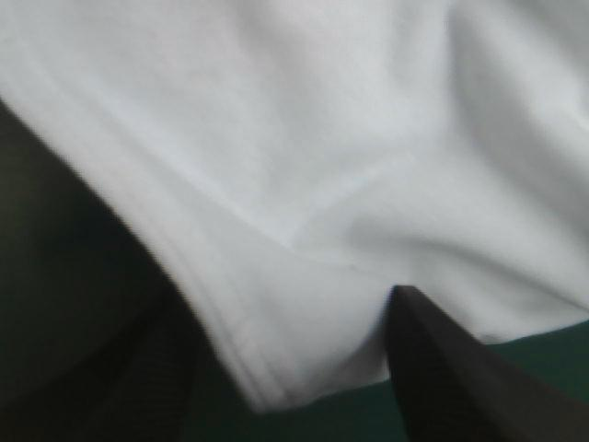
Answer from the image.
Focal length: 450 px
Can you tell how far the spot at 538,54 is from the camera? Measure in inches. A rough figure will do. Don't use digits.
four inches
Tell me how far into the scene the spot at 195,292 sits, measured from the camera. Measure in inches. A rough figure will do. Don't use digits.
four inches
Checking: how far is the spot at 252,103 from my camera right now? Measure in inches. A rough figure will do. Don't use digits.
four inches
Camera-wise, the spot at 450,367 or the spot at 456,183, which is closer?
the spot at 450,367
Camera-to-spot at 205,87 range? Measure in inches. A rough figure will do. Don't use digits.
four inches
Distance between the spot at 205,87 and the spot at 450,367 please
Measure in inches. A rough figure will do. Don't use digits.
three inches
